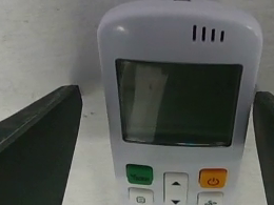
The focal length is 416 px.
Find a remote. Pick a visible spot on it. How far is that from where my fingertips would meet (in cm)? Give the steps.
Where the fingertips would meet: at (165, 98), depth ≈ 14.9 cm
Remote: at (178, 130), depth ≈ 13.5 cm
Forward = object depth - fingertip depth = 13.5 - 14.9 = -1.4 cm
Right of the fingertips ≈ 0.5 cm
Down from the fingertips ≈ 0.9 cm
Distance = sqrt(forward^2 + right^2 + down^2) = sqrt((-1.4)^2 + 0.5^2 + 0.9^2) = 1.7 cm
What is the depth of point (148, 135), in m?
0.137
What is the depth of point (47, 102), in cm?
12.7
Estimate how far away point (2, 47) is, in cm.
14.3
